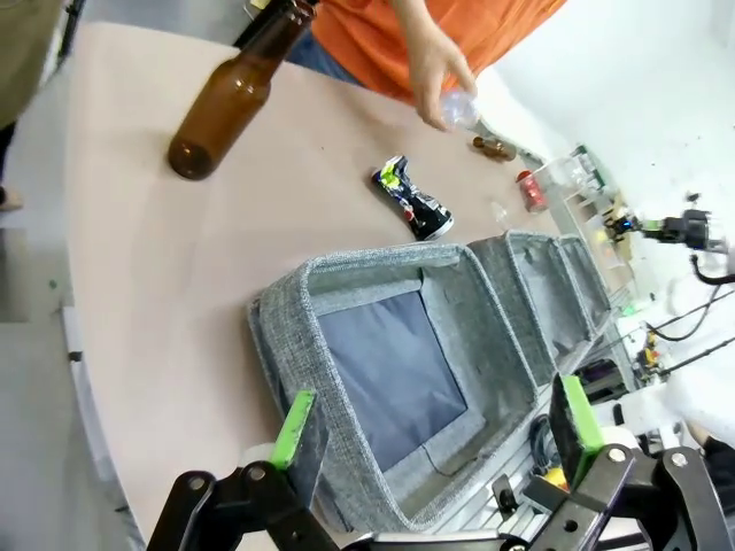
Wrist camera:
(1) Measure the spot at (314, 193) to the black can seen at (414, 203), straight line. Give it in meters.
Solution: approximately 0.149 meters
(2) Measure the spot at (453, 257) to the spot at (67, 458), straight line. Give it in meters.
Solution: approximately 1.021 meters
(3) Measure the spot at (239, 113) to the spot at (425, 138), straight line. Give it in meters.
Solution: approximately 0.527 meters
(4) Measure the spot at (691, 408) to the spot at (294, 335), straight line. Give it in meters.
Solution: approximately 0.997 meters
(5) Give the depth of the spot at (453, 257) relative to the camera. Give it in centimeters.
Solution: approximately 50.3 centimeters
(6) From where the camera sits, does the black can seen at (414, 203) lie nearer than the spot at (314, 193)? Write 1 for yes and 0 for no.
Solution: 0
